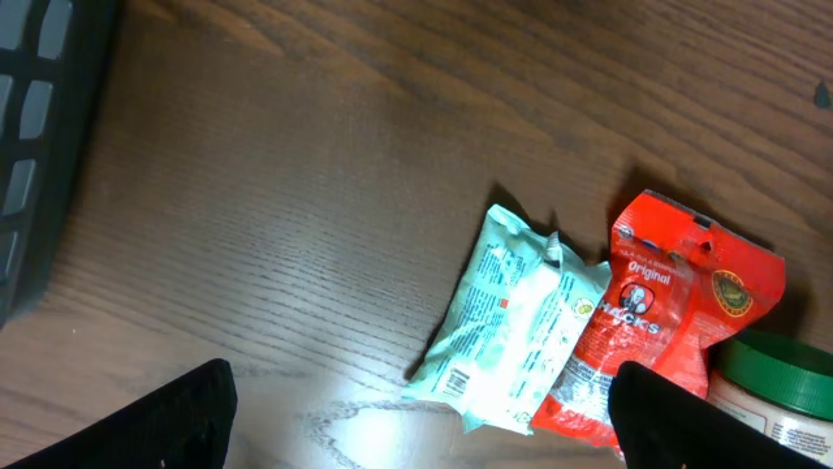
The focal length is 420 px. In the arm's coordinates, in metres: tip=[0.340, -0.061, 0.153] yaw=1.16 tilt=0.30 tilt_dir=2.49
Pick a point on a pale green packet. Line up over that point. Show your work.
Pale green packet: pixel (527, 295)
Going straight down, the gripper lands at: (398, 245)
Gap right in the image ≈ 0.071 m
Gap up in the image ≈ -0.023 m
Image right, in the arm's axes = (cos(yaw), sin(yaw)) = (cos(1.16), sin(1.16)) = (0.399, 0.917)
Image up, in the arm's axes = (-sin(yaw), cos(yaw)) = (-0.917, 0.399)
Move = gap right × image right + gap up × image up = 0.071 × (0.399, 0.917) + (-0.023) × (-0.917, 0.399) = (0.049, 0.056) m
New position = tip + move = (0.340, -0.061) + (0.049, 0.056) = (0.389, -0.005) m
Length of the move = √(0.049² + 0.056²) = 0.074 m
Lined up already (within 0.02 m)? 0.074 ≥ 0.02, so no
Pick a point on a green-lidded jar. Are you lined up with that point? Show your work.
Green-lidded jar: pixel (771, 384)
Going straight down, the gripper lands at: (398, 245)
Gap right in the image ≈ 0.200 m
Gap up in the image ≈ -0.067 m
Image right, in the arm's axes = (cos(yaw), sin(yaw)) = (cos(1.16), sin(1.16)) = (0.399, 0.917)
Image up, in the arm's axes = (-sin(yaw), cos(yaw)) = (-0.917, 0.399)
Move = gap right × image right + gap up × image up = 0.200 × (0.399, 0.917) + (-0.067) × (-0.917, 0.399) = (0.141, 0.157) m
New position = tip + move = (0.340, -0.061) + (0.141, 0.157) = (0.481, 0.096) m
Length of the move = √(0.141² + 0.157²) = 0.211 m
Lined up (within 0.02 m)? 0.211 ≥ 0.02, so no
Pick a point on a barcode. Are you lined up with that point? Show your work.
Barcode: pixel (458, 378)
Going straight down, the gripper lands at: (398, 245)
Gap right in the image ≈ 0.035 m
Gap up in the image ≈ -0.076 m
Image right, in the arm's axes = (cos(yaw), sin(yaw)) = (cos(1.16), sin(1.16)) = (0.399, 0.917)
Image up, in the arm's axes = (-sin(yaw), cos(yaw)) = (-0.917, 0.399)
Move = gap right × image right + gap up × image up = 0.035 × (0.399, 0.917) + (-0.076) × (-0.917, 0.399) = (0.084, 0.002) m
New position = tip + move = (0.340, -0.061) + (0.084, 0.002) = (0.424, -0.059) m
Length of the move = √(0.084² + 0.002²) = 0.084 m
Lined up (within 0.02 m)? 0.084 ≥ 0.02, so no
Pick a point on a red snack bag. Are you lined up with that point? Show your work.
Red snack bag: pixel (698, 282)
Going straight down, the gripper lands at: (398, 245)
Gap right in the image ≈ 0.168 m
Gap up in the image ≈ -0.014 m
Image right, in the arm's axes = (cos(yaw), sin(yaw)) = (cos(1.16), sin(1.16)) = (0.399, 0.917)
Image up, in the arm's axes = (-sin(yaw), cos(yaw)) = (-0.917, 0.399)
Move = gap right × image right + gap up × image up = 0.168 × (0.399, 0.917) + (-0.014) × (-0.917, 0.399) = (0.080, 0.148) m
New position = tip + move = (0.340, -0.061) + (0.080, 0.148) = (0.420, 0.087) m
Length of the move = √(0.080² + 0.148²) = 0.168 m
Lined up (within 0.02 m)? 0.168 ≥ 0.02, so no
